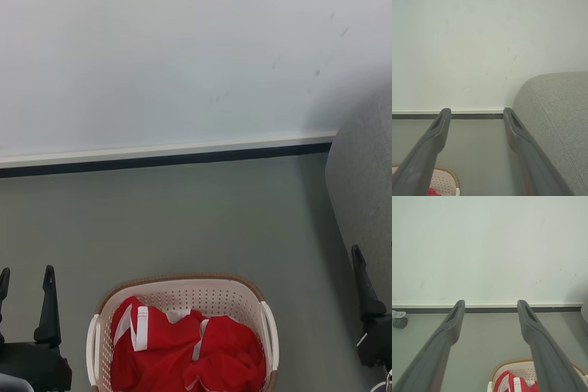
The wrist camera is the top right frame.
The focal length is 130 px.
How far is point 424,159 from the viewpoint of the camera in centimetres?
6.2

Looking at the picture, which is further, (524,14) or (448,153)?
(448,153)

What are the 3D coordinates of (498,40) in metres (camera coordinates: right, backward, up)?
(0.030, -0.531, 0.223)

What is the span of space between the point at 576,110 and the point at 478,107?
0.493 meters

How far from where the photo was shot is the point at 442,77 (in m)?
0.617

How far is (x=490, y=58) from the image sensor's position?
1.862ft

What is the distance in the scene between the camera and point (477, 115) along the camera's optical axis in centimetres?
73.7

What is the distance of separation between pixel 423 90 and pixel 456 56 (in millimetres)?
261

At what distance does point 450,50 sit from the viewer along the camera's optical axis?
551 mm

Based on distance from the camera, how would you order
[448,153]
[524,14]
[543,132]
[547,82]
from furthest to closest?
[448,153]
[524,14]
[547,82]
[543,132]

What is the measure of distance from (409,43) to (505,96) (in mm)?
481

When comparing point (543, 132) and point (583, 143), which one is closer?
point (583, 143)

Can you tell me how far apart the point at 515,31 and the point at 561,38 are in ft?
0.572

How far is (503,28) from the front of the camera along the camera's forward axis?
0.508 metres

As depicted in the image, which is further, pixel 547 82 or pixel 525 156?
pixel 547 82

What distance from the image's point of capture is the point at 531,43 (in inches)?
21.12

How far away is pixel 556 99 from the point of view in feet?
1.080

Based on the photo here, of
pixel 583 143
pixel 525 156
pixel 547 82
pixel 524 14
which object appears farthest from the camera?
pixel 524 14

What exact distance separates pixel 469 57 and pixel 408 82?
336 millimetres

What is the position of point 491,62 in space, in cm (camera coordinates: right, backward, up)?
(0.4, -57.6, 15.2)

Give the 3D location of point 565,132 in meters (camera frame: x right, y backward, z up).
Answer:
(0.145, -0.257, -0.066)

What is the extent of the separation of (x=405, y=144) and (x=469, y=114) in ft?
1.169

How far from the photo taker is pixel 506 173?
49.4 centimetres
